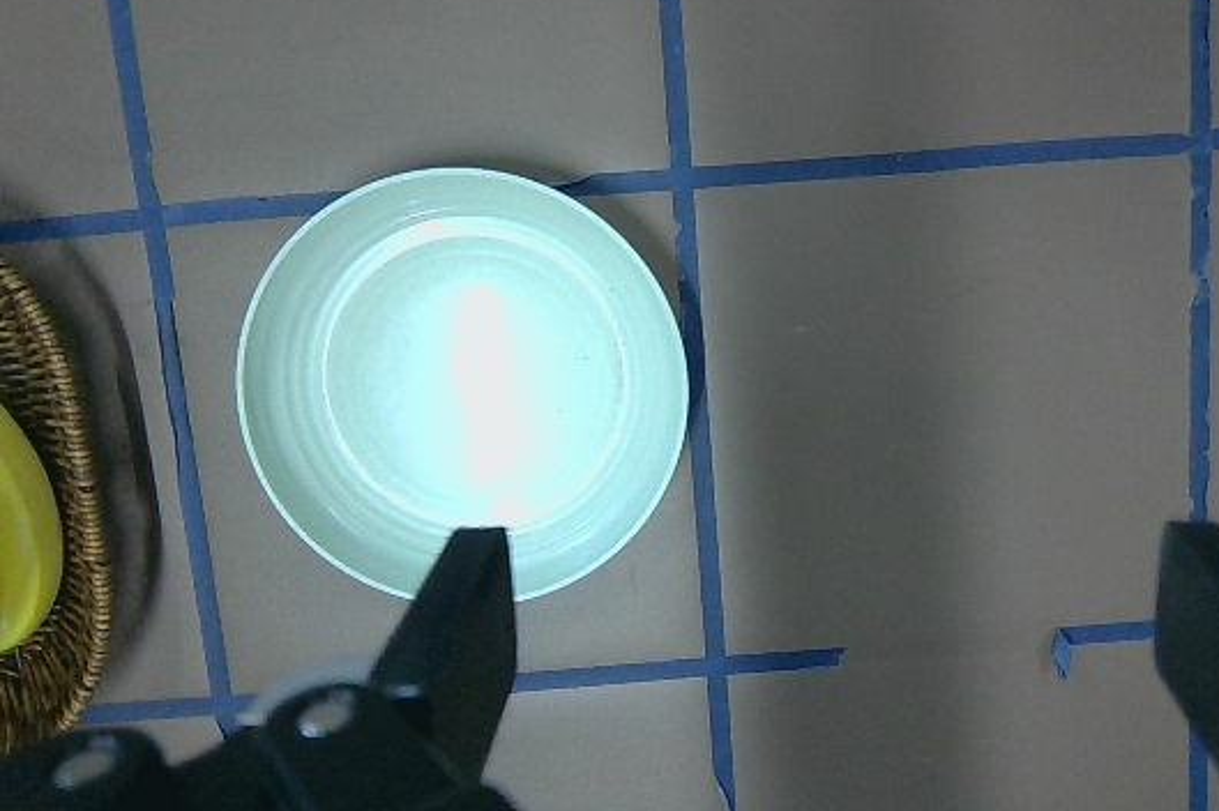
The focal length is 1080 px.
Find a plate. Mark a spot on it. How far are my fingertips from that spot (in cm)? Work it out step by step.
Where the fingertips would meet: pixel (833, 554), depth ~ 15.9 cm
Plate: pixel (457, 360), depth ~ 49.2 cm
Ahead = object depth - fingertip depth = 49.2 - 15.9 = 33.3 cm
Right of the fingertips ~ -14.8 cm
Down from the fingertips ~ -0.8 cm
Straight-line distance = sqrt(ahead**2 + right**2 + down**2) = sqrt(33.3**2 + (-14.8)**2 + (-0.8)**2) = 36.4 cm
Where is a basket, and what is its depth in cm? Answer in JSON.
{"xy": [54, 671], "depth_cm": 48.8}
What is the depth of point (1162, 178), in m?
0.497
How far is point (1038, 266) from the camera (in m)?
0.501
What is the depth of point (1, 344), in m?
0.470
